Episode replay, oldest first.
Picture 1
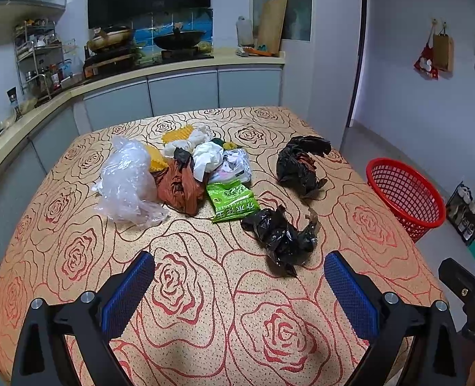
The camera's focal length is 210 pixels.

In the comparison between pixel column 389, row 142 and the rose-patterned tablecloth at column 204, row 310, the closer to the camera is the rose-patterned tablecloth at column 204, row 310.
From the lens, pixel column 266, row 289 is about 19.0 centimetres away.
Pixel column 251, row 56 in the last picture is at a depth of 101.5 centimetres.
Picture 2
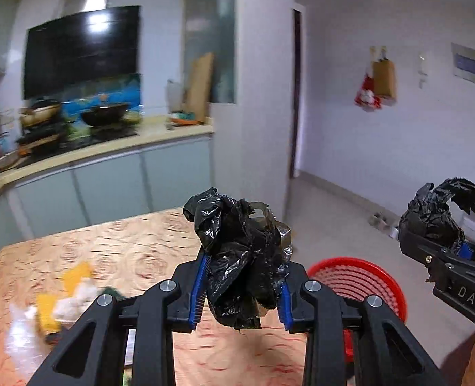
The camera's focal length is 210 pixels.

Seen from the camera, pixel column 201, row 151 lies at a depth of 110.5 centimetres.
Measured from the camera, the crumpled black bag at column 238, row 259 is 9.3 centimetres away.
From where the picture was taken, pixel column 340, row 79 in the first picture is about 89.1 centimetres away.
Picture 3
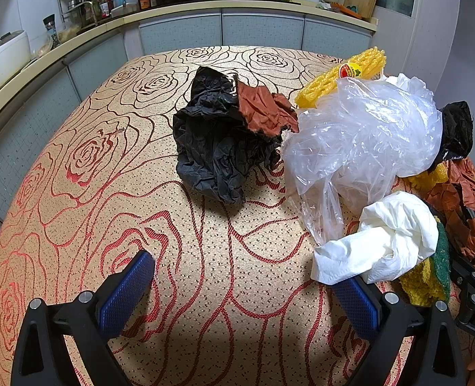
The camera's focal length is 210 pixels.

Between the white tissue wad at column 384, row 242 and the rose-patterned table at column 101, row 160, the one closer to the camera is the white tissue wad.
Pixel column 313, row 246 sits 11.7 centimetres from the camera.
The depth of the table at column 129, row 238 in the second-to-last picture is 40.4 centimetres.
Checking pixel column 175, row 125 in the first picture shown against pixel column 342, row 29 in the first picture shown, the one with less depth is pixel column 175, row 125 in the first picture shown.
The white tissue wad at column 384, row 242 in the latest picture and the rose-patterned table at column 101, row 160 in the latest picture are 21.8 centimetres apart.
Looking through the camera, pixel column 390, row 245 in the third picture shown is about 7.5 centimetres away.
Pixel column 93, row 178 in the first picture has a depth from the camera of 32.9 centimetres.
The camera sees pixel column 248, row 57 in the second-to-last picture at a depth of 75.3 centimetres.
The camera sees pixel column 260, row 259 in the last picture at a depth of 11.3 centimetres.
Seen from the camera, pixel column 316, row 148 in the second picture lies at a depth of 220.4 centimetres.
